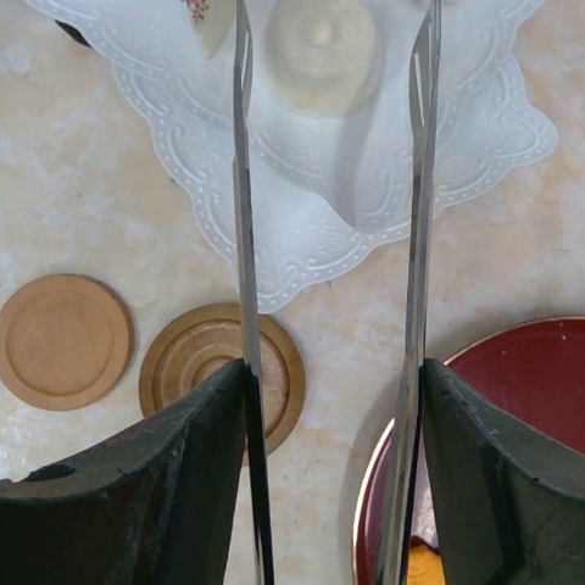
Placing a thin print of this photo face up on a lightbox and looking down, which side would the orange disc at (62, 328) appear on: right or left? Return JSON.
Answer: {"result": "left"}
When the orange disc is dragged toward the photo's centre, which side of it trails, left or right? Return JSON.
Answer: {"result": "left"}
